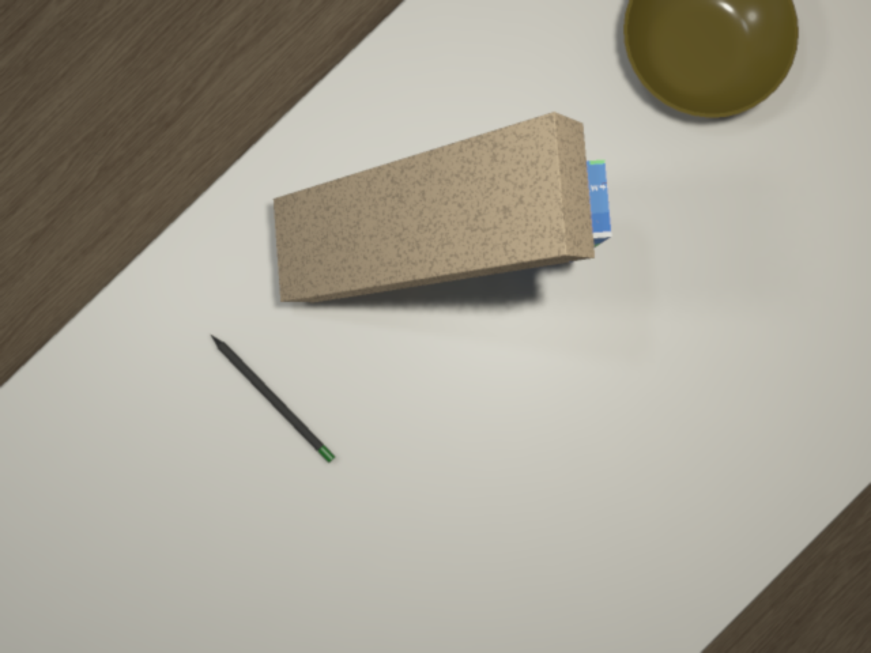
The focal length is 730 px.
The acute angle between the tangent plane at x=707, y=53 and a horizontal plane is 0 deg.
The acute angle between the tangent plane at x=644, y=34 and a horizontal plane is 38 deg.
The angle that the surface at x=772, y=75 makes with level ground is 57 deg.
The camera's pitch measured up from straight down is 2 deg.
